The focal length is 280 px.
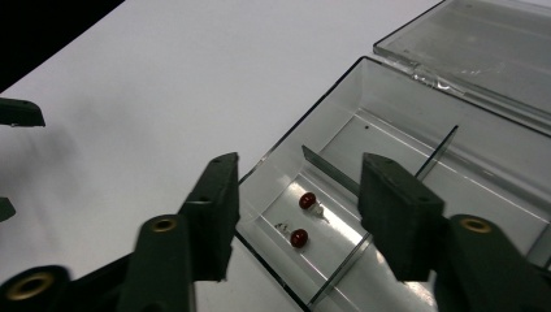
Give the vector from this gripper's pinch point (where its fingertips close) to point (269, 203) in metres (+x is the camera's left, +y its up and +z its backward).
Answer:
(0.012, -0.021, -0.067)

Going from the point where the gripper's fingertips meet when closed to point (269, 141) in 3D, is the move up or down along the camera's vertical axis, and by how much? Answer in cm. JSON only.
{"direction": "up", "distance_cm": 2.0}

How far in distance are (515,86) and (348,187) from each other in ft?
0.393

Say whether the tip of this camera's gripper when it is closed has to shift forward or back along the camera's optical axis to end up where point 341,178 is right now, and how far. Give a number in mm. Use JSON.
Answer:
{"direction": "forward", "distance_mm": 49}

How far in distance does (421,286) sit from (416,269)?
8.2cm

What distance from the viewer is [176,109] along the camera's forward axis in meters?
0.249

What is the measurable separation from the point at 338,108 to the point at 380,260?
9.0cm

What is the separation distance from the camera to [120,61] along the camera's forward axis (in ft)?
1.018

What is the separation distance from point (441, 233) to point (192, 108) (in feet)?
0.709

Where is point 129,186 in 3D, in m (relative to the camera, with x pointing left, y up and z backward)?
(0.114, -0.023, -0.221)

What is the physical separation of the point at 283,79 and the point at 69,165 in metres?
0.206

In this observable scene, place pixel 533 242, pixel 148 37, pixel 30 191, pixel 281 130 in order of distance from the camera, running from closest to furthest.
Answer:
pixel 533 242 → pixel 281 130 → pixel 30 191 → pixel 148 37

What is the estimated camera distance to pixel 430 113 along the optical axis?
0.157 m

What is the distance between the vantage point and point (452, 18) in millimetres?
208

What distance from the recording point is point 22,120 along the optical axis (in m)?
0.237

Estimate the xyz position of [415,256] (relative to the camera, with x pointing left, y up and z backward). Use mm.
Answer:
(-36, -26, -72)

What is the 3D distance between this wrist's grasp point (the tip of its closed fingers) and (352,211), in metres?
0.069

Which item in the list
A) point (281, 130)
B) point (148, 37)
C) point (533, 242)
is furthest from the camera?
point (148, 37)

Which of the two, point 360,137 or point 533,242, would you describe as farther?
point 360,137

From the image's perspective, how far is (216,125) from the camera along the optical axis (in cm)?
22.8

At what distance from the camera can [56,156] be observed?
26.3 cm

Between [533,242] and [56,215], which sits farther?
[56,215]

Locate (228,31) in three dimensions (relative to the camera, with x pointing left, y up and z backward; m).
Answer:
(0.047, 0.126, -0.283)

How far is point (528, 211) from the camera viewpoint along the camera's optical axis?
0.464 feet

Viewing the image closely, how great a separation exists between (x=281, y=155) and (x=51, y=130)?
26.4 cm

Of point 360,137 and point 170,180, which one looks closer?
point 360,137

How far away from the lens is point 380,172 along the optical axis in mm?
85
